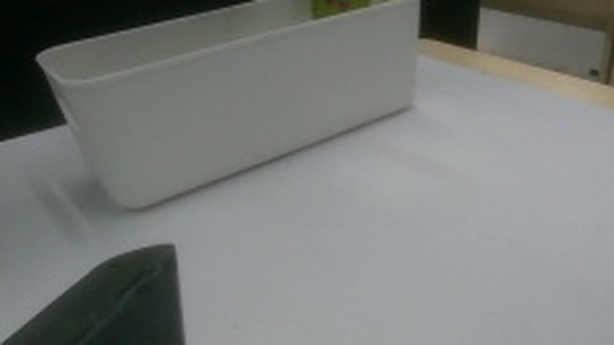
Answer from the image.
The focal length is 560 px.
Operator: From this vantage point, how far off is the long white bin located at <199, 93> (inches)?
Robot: 14.1 in
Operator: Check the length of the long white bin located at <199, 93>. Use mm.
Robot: 255 mm
